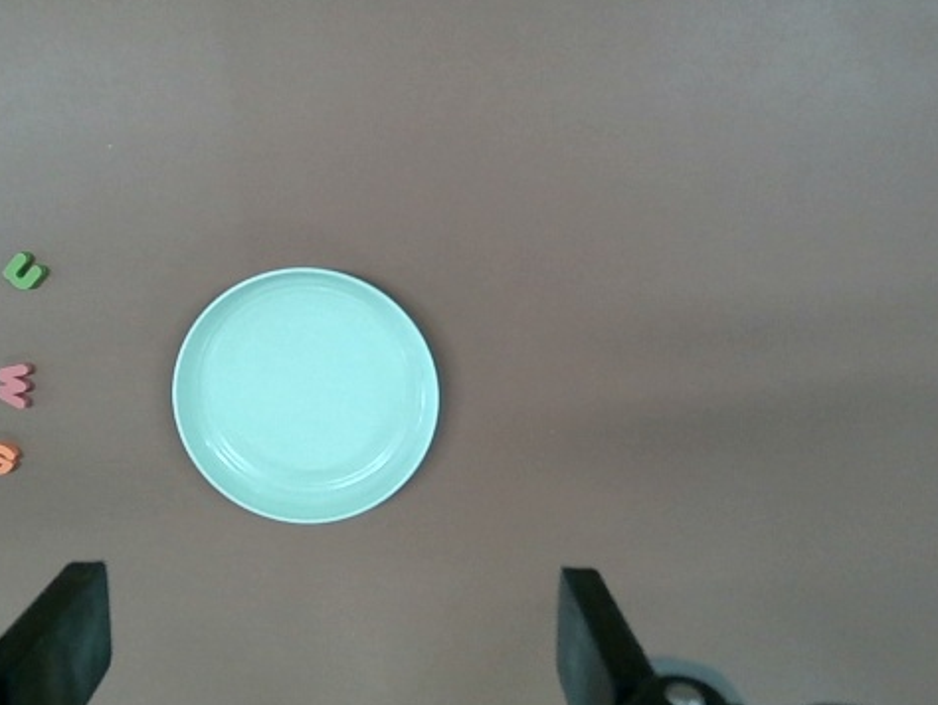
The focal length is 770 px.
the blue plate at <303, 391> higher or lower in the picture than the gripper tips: Higher.
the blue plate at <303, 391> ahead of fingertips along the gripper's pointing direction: 0.426 metres.
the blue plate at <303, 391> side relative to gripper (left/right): Left.
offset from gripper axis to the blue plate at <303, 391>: 0.052 metres to the left, 0.055 metres down.
